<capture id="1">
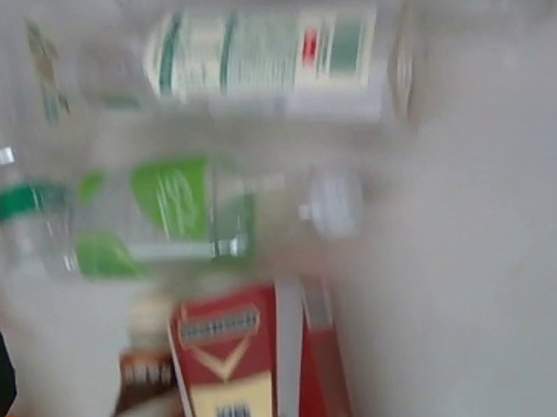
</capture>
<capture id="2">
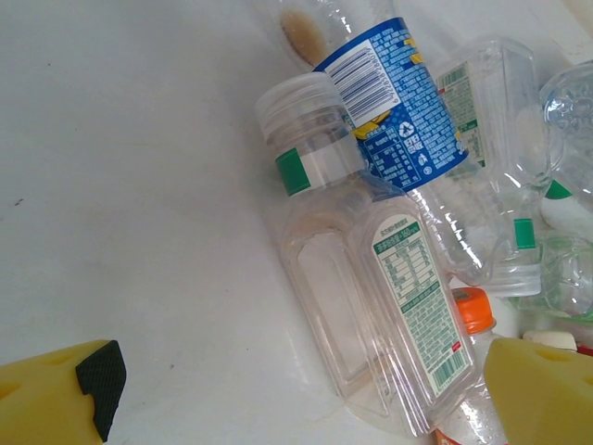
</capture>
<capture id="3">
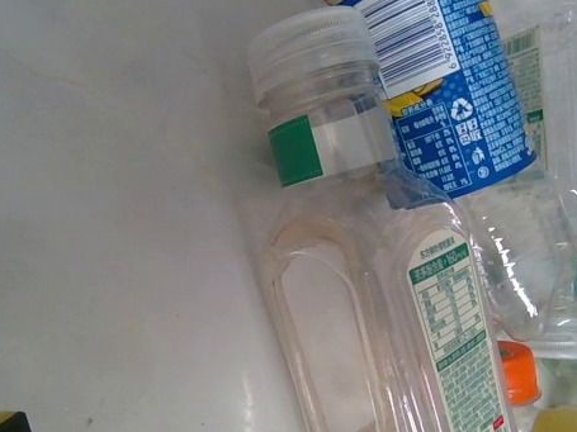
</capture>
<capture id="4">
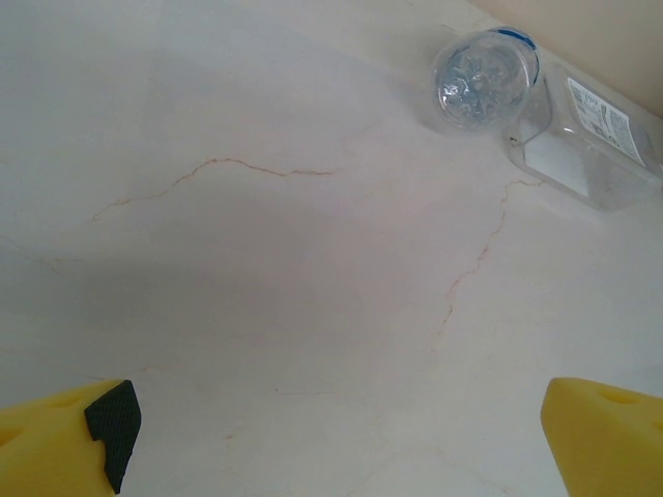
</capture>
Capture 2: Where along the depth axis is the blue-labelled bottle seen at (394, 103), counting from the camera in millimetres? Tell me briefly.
The blue-labelled bottle seen at (394, 103) is at a depth of 170 mm.

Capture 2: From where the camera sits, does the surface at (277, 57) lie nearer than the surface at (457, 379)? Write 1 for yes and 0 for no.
0

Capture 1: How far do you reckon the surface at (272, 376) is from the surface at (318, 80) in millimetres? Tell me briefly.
The distance of the surface at (272, 376) from the surface at (318, 80) is about 122 mm.

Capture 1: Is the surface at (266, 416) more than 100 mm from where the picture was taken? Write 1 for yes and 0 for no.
1

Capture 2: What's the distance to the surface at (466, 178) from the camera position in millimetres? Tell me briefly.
The z-distance from the camera to the surface at (466, 178) is 187 mm.

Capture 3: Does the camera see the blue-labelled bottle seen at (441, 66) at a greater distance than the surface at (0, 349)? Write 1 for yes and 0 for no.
1

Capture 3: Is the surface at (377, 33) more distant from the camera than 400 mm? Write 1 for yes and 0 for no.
0

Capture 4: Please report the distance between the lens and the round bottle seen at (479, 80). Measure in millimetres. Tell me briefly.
The distance between the lens and the round bottle seen at (479, 80) is 275 mm.

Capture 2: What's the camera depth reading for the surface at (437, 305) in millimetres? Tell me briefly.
Along the camera's viewing axis, the surface at (437, 305) is 158 mm out.

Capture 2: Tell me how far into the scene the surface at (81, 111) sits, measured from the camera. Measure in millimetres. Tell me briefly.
Relative to the camera, the surface at (81, 111) sits at a depth of 153 mm.

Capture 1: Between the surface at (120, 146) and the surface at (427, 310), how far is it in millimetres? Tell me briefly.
From the surface at (427, 310) to the surface at (120, 146) it is 204 mm.

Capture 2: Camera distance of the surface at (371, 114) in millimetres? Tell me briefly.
The camera sees the surface at (371, 114) at a depth of 175 mm.

